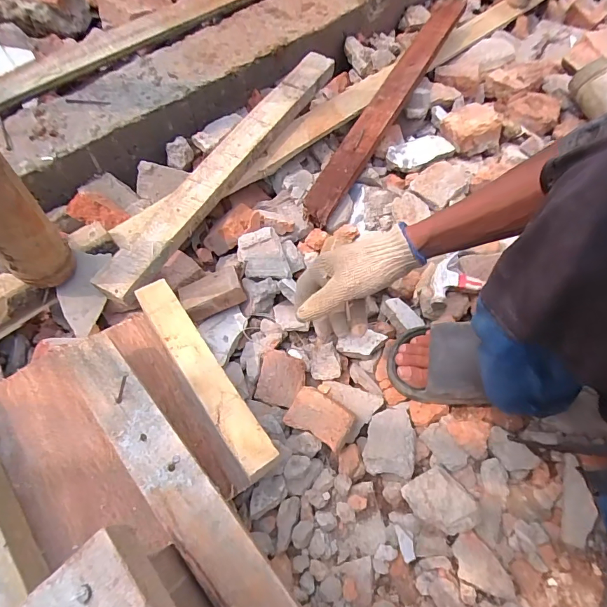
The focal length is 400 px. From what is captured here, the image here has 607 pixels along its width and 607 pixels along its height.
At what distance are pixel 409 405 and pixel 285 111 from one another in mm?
549

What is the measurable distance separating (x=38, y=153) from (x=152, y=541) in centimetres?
59.7

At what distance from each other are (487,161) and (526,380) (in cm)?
55.1

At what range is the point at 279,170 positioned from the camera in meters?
0.76

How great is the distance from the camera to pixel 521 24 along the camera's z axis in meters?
0.99

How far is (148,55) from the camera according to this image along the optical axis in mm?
747

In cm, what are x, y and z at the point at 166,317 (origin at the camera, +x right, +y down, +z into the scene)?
(-16.9, 1.7, 49.7)

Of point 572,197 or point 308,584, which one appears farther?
point 308,584

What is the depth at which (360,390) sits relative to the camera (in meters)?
0.58

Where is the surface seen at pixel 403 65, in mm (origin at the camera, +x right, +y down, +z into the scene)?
(204, -487, 824)

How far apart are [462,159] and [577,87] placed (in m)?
0.25

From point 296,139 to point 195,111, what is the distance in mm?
196

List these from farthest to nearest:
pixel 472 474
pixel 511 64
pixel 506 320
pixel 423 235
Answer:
pixel 511 64
pixel 472 474
pixel 423 235
pixel 506 320

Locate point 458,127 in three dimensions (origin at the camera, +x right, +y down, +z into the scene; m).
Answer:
(0.300, -0.340, 0.781)

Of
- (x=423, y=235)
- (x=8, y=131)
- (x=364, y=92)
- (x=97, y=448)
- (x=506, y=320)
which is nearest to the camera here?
(x=506, y=320)

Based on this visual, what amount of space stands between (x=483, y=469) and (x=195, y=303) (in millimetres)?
458

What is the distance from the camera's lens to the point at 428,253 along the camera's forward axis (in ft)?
1.40

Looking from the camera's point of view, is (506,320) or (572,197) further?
(506,320)

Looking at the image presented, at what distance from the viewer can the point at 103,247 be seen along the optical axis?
0.60 meters

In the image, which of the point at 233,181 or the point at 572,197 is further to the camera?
the point at 233,181

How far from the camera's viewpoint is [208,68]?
0.76 m

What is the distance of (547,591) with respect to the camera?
18.60 inches

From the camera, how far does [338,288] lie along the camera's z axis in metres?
0.42
